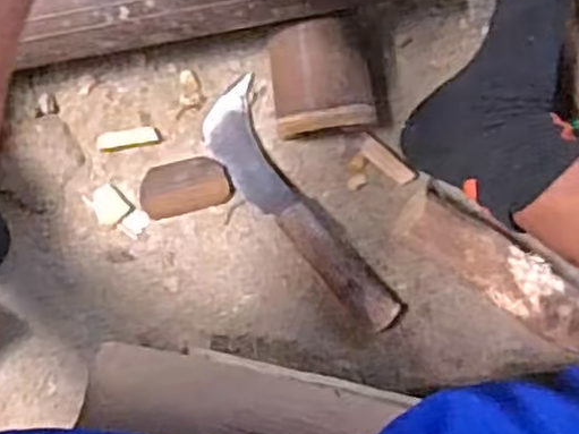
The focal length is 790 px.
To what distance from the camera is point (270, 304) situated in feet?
2.237

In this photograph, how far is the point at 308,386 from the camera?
56.0 centimetres

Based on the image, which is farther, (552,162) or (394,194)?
(394,194)

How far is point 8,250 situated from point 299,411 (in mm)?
278

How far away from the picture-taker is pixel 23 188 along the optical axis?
0.649 meters

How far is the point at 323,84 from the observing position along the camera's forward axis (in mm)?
620

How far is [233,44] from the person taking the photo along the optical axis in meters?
0.670

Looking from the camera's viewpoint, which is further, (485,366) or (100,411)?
(485,366)

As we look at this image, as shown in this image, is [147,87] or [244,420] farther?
[147,87]

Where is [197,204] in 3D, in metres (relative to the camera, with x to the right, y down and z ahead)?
(-0.076, -0.010, 0.659)

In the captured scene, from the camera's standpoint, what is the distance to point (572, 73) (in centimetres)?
68.1

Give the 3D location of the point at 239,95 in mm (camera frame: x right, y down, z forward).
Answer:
(-42, -102, 670)

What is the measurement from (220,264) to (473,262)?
212mm

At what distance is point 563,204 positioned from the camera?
54.9 cm

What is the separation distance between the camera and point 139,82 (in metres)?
0.666

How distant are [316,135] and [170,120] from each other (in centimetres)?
12.5

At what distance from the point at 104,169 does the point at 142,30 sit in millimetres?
139

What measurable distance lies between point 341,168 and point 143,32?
8.29 inches

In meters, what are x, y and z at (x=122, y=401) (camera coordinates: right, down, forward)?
(-0.112, 0.124, 0.529)

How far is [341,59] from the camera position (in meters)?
0.619

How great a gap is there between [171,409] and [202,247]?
17.4 centimetres
